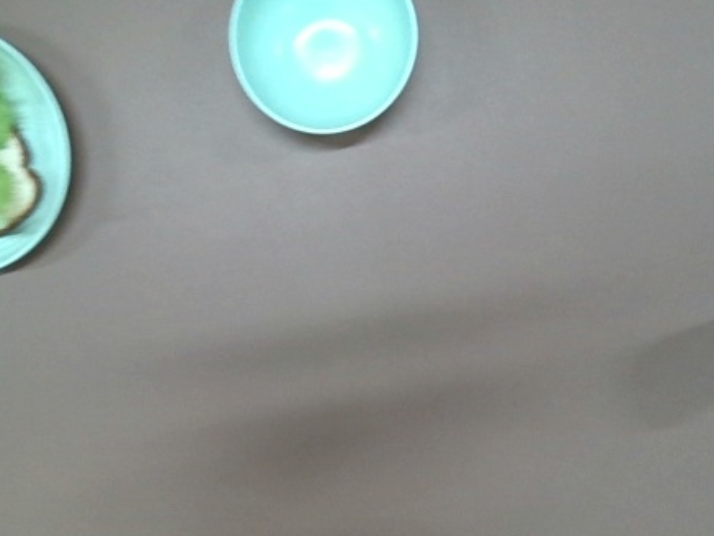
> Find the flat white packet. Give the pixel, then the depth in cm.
I can't see the flat white packet here.
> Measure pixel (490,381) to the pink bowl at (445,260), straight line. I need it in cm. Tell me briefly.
There isn't a pink bowl in this view.
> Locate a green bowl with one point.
(322,38)
